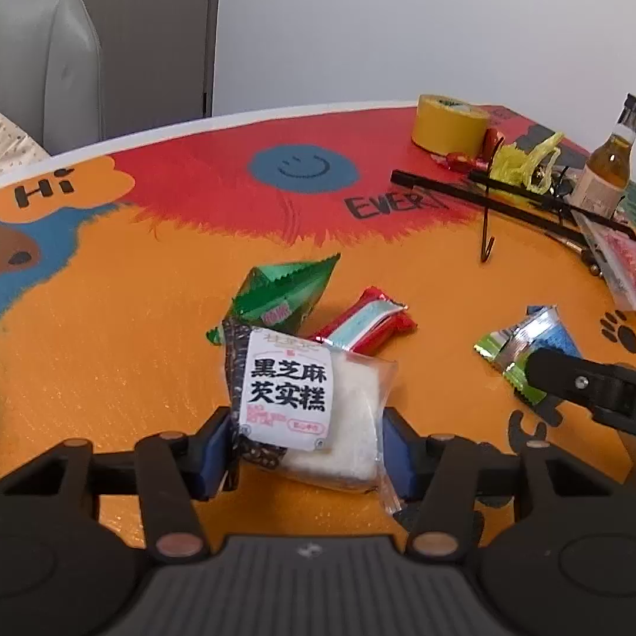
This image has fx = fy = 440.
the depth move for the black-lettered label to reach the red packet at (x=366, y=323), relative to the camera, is farther
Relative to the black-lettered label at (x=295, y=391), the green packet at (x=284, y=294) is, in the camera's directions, 0.6 centimeters left, 3.3 centimeters up and 4.9 centimeters forward.
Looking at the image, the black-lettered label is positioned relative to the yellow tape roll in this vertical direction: down.
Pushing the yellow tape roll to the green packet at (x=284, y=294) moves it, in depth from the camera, closer
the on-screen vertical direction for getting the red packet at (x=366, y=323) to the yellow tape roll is up
